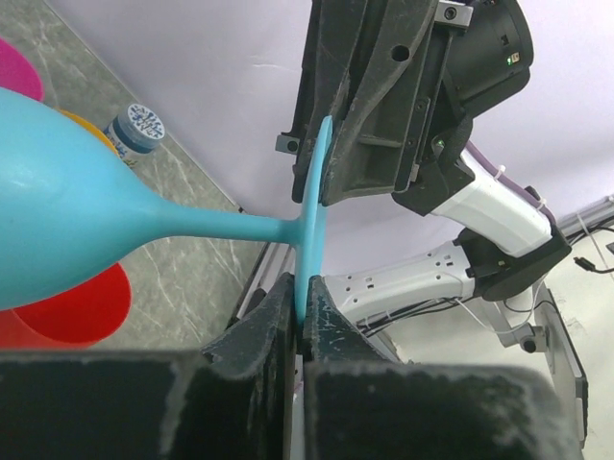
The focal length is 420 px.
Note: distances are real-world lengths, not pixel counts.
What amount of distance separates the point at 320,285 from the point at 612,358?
4.398 ft

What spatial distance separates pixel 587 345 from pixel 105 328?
124.1 centimetres

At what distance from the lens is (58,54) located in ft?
2.003

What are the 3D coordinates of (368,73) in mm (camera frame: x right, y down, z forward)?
(26, -65, 173)

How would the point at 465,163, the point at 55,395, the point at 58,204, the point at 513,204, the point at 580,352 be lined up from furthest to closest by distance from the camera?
the point at 580,352, the point at 513,204, the point at 465,163, the point at 58,204, the point at 55,395

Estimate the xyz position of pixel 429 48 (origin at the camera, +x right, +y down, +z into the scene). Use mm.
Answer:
(63, -93, 209)

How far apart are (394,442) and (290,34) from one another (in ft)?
2.316

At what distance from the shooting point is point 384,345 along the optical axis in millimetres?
968

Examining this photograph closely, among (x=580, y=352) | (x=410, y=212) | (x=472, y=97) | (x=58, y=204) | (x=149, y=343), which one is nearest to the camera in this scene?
(x=58, y=204)

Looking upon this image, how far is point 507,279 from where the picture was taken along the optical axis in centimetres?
48.6

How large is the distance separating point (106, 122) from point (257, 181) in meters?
0.279

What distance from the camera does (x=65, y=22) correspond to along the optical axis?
2.158 feet

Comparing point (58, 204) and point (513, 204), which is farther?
point (513, 204)

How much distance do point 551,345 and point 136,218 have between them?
2.759ft

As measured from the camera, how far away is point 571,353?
641 millimetres

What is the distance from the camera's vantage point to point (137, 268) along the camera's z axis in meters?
0.533

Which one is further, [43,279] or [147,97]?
[147,97]

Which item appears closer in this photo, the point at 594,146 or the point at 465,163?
the point at 465,163

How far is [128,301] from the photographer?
0.305 metres

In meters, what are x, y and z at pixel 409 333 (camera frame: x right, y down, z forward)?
(0.271, 0.272, 1.077)

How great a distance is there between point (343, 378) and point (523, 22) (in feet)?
0.939

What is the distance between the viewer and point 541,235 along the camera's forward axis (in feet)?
1.452

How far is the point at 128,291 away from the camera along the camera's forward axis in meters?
0.309
